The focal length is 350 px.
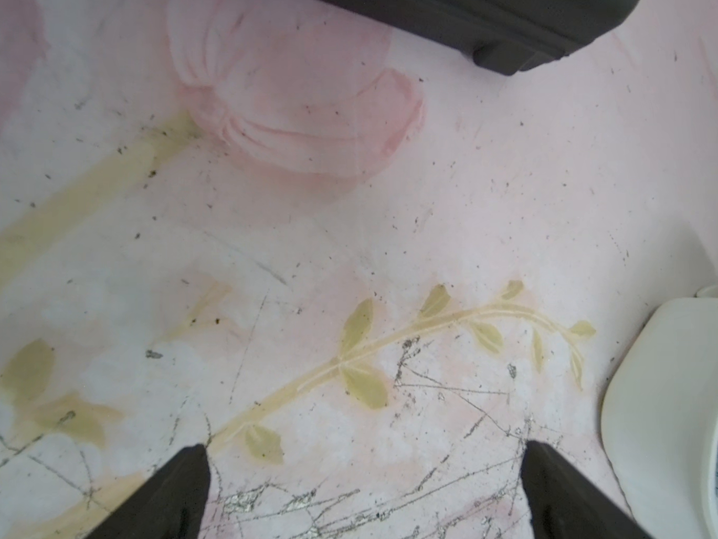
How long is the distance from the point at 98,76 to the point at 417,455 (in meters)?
0.197

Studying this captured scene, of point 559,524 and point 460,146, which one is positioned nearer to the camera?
point 559,524

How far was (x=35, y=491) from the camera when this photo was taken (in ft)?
0.374

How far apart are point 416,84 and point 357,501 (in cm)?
18.8

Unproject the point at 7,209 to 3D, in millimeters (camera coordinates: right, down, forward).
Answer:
(-106, -17, 109)

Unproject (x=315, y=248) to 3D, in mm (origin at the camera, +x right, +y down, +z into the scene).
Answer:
(-19, -9, 152)

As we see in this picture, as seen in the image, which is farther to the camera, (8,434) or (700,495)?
(700,495)

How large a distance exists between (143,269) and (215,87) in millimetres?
67

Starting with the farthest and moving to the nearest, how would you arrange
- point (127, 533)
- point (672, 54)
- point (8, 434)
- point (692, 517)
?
point (672, 54), point (692, 517), point (8, 434), point (127, 533)

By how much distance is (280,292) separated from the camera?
0.479ft

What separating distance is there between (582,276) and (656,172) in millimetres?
119

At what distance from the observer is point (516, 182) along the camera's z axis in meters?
0.205

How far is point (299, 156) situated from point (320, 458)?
0.401 ft

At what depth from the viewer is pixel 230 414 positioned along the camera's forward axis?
0.139 metres

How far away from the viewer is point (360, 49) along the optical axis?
158 mm

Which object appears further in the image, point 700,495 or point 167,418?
point 700,495

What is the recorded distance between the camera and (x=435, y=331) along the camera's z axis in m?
0.182

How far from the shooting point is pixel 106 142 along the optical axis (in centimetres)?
11.9

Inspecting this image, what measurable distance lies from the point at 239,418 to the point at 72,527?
57 mm

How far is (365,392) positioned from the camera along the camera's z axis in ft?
0.542

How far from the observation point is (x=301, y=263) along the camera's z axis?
0.491 feet

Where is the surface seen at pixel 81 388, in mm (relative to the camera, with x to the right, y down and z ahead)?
(-91, 37, 118)

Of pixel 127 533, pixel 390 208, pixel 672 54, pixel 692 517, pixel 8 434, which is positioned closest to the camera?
pixel 127 533
